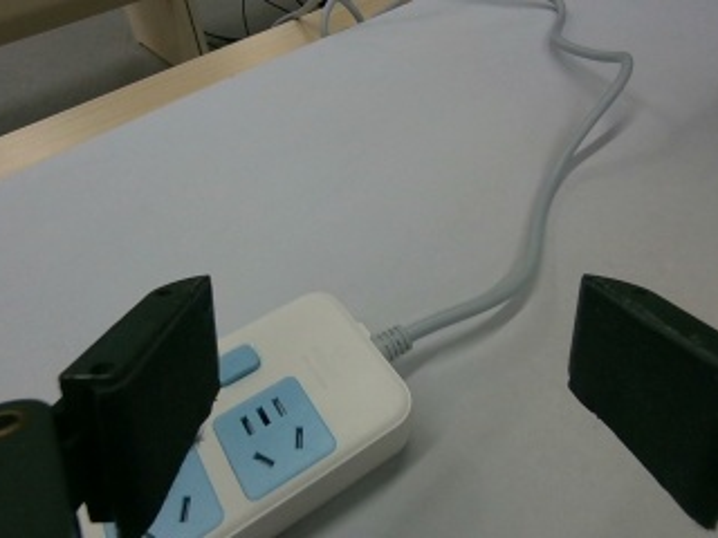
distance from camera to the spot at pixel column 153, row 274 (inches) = 10.4
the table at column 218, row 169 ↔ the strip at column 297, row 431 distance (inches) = 8.2
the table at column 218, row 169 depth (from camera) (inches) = 12.7
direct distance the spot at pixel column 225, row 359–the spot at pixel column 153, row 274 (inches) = 4.0
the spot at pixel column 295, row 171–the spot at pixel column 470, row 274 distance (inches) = 5.3
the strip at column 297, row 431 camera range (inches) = 6.7
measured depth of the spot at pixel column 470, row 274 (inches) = 10.1
